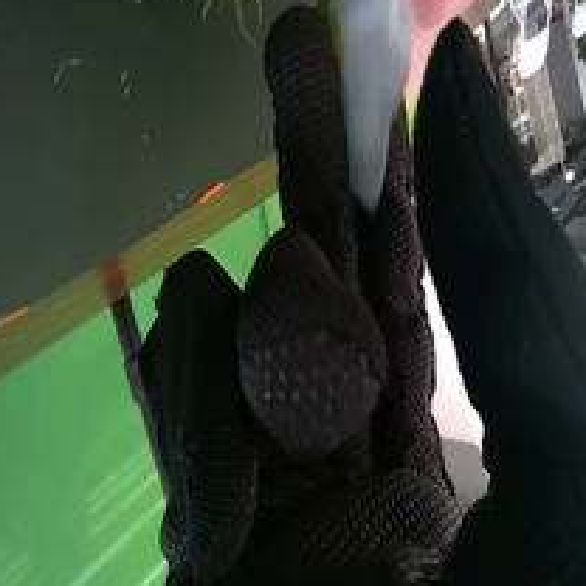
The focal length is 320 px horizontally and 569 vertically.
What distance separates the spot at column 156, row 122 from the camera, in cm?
Around 16.2 cm.

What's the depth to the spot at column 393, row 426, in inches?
Around 3.9 in.

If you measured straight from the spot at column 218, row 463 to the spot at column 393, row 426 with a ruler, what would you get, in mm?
Around 55 mm.

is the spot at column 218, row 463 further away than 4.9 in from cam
No.

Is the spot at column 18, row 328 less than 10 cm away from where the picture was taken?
No.

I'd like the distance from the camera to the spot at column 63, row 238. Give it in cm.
Around 19.0 cm.

